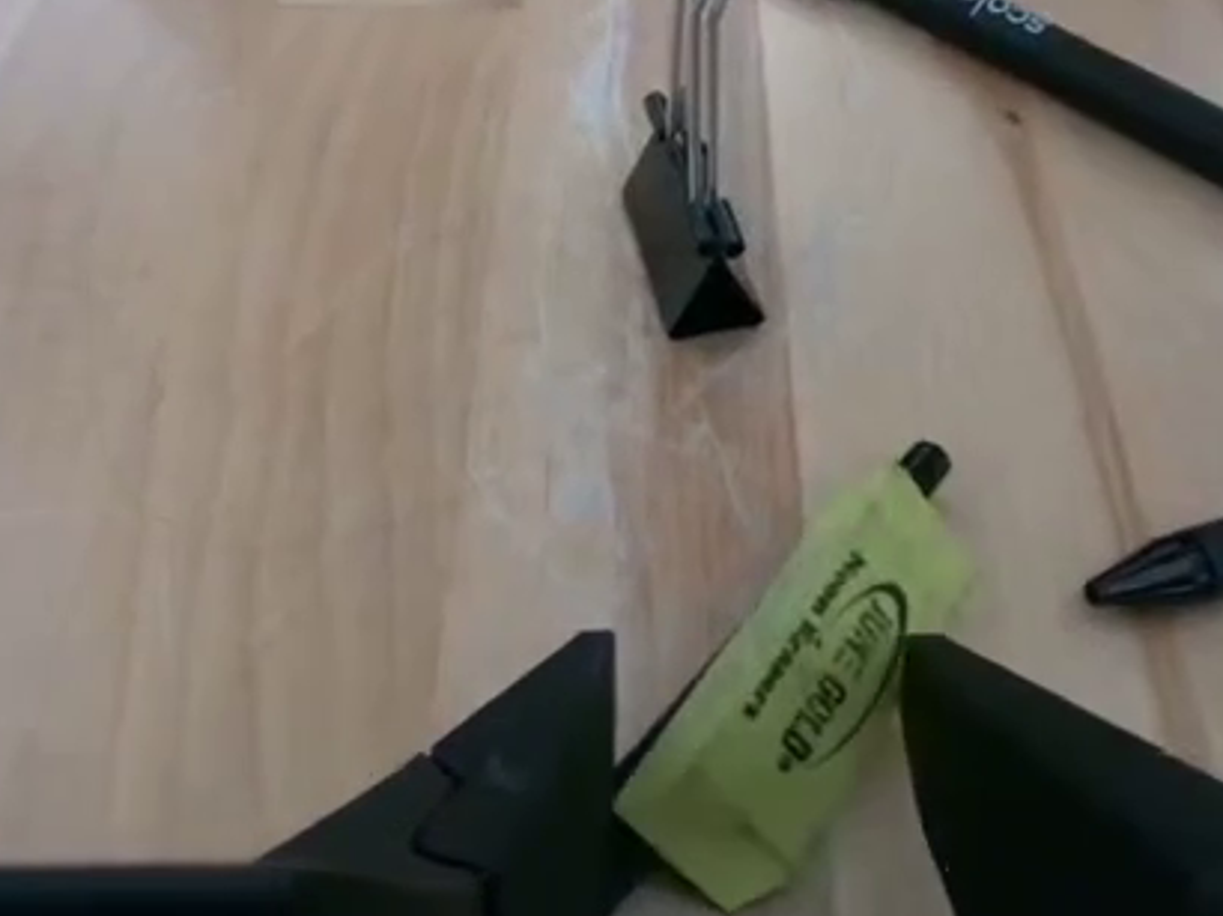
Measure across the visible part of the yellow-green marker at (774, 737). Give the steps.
True size ≈ 5.2 cm
Edge pixels: (677, 875), (937, 507)
Size in pixels = sqrt((937 - 677)^2 + (875 - 507)^2) = 451 px
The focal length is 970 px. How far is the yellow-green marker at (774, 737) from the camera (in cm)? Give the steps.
Depth = focal length * true size / size in pixels = 970 * 5.2 / 451 = 11.2 cm
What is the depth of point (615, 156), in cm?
16.2
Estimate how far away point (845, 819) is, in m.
0.109
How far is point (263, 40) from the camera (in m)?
0.175
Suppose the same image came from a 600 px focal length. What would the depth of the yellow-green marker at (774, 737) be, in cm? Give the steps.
Depth = focal length * true size / size in pixels = 600 * 5.2 / 451 = 6.9 cm
